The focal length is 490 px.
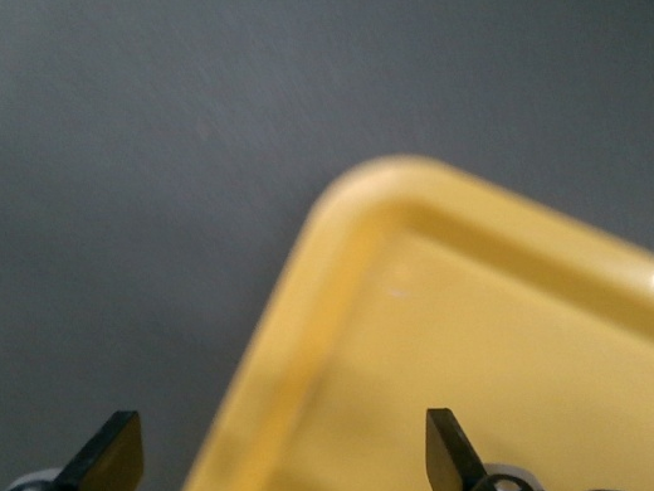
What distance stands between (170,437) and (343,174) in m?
0.14

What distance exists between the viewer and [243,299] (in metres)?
0.21

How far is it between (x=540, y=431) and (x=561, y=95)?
13.5 cm

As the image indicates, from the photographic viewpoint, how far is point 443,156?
0.20 m

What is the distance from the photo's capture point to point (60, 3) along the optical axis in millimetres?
237

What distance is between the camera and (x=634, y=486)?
186mm

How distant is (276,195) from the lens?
0.21 meters

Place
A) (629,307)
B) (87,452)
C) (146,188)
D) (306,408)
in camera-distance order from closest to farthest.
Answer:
1. (87,452)
2. (629,307)
3. (306,408)
4. (146,188)

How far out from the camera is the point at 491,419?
0.20 meters

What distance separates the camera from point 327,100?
8.41 inches

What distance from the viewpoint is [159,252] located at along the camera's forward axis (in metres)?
0.22

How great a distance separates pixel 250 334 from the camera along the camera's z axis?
214 millimetres

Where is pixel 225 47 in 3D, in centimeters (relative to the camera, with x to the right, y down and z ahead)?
(-4.6, -9.0, 22.2)

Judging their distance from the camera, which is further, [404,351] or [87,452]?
[404,351]

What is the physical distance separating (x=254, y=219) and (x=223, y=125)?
4.6 centimetres

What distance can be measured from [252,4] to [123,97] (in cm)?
7.4

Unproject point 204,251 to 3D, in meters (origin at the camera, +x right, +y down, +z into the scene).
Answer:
(-0.055, 0.003, 0.219)

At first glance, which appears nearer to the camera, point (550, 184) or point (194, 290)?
point (550, 184)

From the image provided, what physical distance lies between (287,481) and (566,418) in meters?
0.12

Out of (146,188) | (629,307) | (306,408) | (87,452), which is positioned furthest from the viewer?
(146,188)

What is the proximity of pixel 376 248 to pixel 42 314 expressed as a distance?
16.4 cm

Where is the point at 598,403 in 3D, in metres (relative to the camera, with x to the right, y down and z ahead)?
(0.105, 0.062, 0.189)

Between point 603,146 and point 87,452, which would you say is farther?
point 603,146
